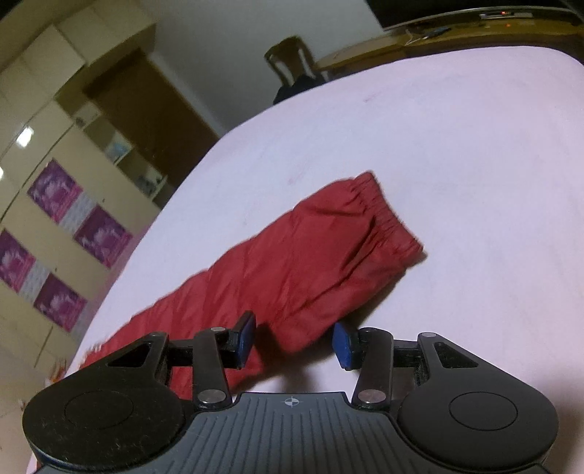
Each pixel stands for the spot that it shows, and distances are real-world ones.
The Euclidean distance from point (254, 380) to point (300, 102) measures 496 millimetres.
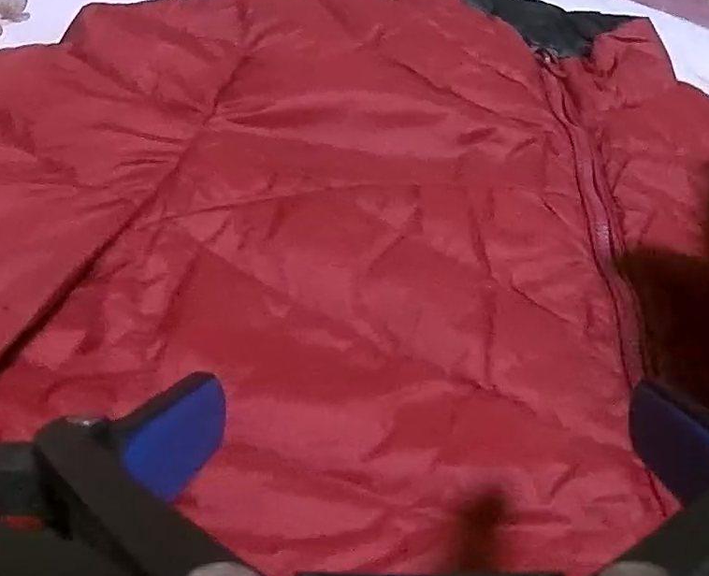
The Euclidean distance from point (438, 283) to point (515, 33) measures 184 millimetres.
